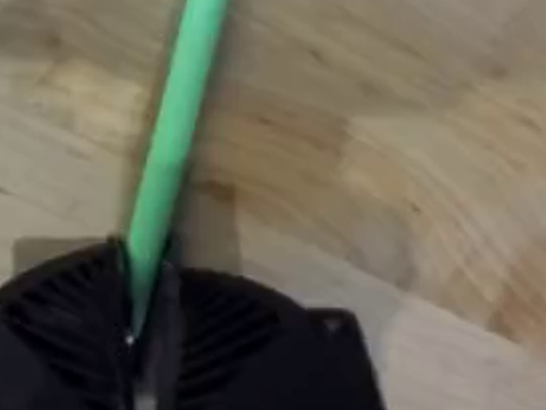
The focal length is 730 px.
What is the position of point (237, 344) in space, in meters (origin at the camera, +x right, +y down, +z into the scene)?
(-0.007, 0.028, 0.148)

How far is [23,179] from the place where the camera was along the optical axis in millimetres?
193

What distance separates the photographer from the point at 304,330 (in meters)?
0.15

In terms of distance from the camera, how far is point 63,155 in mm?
195

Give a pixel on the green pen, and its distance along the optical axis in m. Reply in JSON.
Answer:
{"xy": [177, 103], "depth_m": 0.196}

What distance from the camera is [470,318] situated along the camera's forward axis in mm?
228

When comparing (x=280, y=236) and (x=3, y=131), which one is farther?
(x=280, y=236)

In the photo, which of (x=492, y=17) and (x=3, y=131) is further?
(x=492, y=17)

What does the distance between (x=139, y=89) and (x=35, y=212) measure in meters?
0.04

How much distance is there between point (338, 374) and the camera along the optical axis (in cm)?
13.7

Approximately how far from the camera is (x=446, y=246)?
0.22 meters

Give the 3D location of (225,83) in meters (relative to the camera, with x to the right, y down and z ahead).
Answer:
(-0.013, -0.033, 0.201)

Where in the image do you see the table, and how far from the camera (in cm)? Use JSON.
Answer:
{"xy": [452, 135], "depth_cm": 21.7}

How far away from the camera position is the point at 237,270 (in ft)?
0.69

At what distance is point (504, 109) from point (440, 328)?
65 mm

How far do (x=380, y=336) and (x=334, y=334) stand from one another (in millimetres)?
80

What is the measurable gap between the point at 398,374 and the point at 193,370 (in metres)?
0.10

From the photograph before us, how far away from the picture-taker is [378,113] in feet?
0.69
